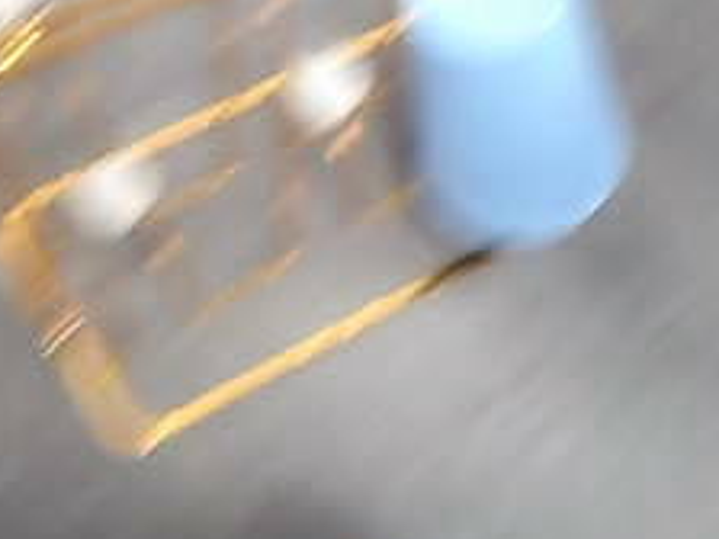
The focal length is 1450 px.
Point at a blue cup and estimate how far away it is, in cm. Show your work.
Position in the image: (518, 123)
Edges: (410, 95), (610, 65)
Span in the image = sqrt((610 - 410)**2 + (95 - 65)**2) = 202 px
Physical span ~ 7.7 cm
Distance = focal length * physical span / span in the image = 1450 * 7.7 / 202 = 55.3 cm
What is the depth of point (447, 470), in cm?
56.2
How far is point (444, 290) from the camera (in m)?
0.608
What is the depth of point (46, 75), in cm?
67.8
